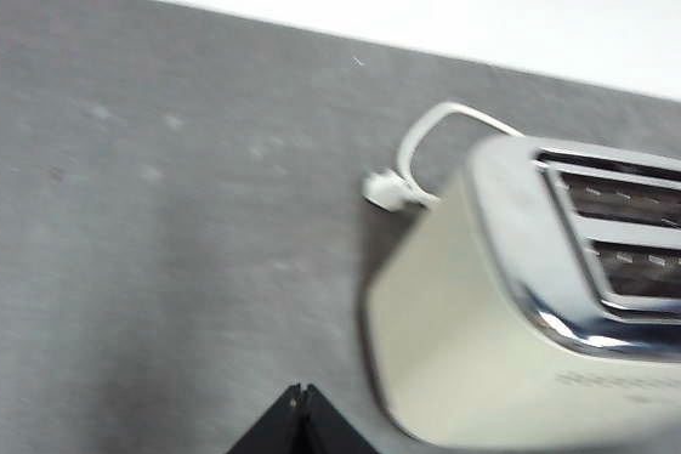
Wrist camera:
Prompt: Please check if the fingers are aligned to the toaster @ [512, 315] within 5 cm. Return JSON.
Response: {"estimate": false}

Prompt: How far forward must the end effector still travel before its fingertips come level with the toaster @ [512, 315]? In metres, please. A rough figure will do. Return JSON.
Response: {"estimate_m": 0.15}

